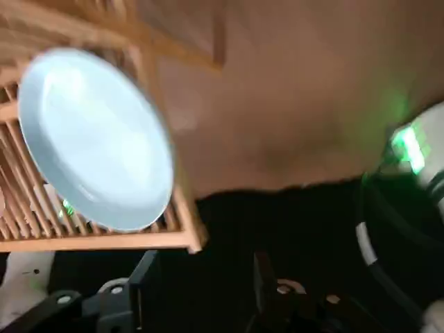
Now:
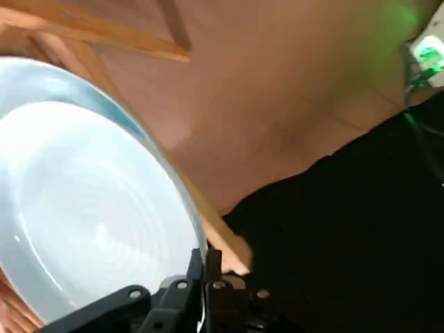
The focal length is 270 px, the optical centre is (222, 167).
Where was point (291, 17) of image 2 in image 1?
[309, 75]
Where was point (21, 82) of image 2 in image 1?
[105, 73]
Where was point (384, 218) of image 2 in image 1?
[321, 253]
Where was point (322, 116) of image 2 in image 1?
[307, 154]
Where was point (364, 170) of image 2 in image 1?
[323, 210]
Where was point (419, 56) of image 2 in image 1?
[396, 142]
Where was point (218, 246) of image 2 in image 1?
[186, 225]
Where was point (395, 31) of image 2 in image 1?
[385, 116]
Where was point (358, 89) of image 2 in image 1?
[342, 145]
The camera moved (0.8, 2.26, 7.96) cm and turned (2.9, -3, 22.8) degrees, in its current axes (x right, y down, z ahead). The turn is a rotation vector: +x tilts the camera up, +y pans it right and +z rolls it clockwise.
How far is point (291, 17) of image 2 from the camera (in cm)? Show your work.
Match in image 1: (309, 75)
Lens distortion: small
Corrected for the turn = (309, 75) rotated by (-2.9, 3, -22.8) degrees = (283, 60)
Disparity in y = 60 - 17 = 43 px
Pixels from centre = 60 - 167 = -107 px
Depth = (focal length · move down - pixels from centre · move ahead) / disparity = (270 · 2.26 - (-107) · 7.96) / 43 = (610.2 - (-851.72)) / 43 = 1461.92 / 43 = 34.0 cm
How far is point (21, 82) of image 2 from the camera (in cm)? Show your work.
Match in image 1: (105, 73)
Lens distortion: small
Corrected for the turn = (105, 73) rotated by (-2.9, 3, -22.8) degrees = (99, 137)
Disparity in x = 99 - 21 = 78 px
Pixels from centre = 99 - 222 = -123 px
Depth = (focal length · move right - pixels from centre · move ahead) / disparity = (270 · 0.8 - (-123) · 7.96) / 78 = (216 - (-979.08)) / 78 = 1195.08 / 78 = 15.3 cm
